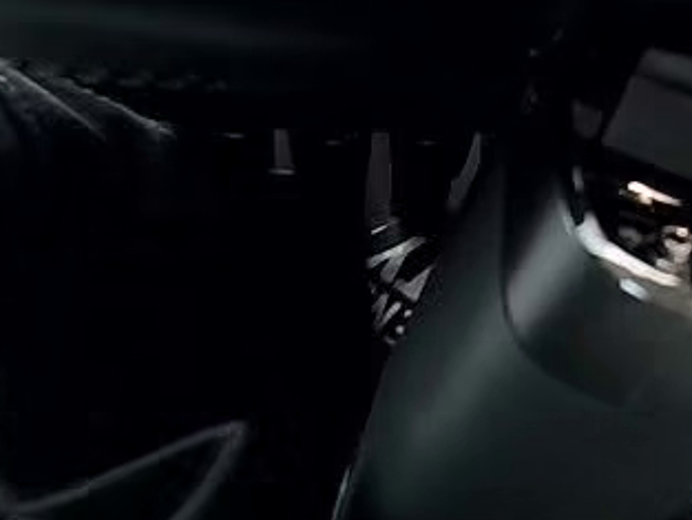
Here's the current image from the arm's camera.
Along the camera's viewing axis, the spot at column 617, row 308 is 2.3 in out.
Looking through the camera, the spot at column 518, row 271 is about 2.5 in away.
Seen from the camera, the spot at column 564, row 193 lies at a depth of 2.4 in.
